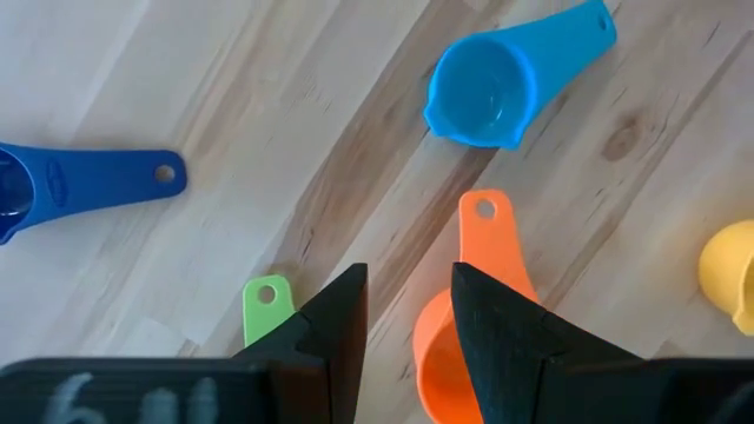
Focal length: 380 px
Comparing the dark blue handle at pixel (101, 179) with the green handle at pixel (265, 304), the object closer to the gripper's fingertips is the green handle.
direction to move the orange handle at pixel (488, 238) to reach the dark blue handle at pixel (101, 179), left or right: left
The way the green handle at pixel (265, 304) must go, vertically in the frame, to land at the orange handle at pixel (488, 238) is up.
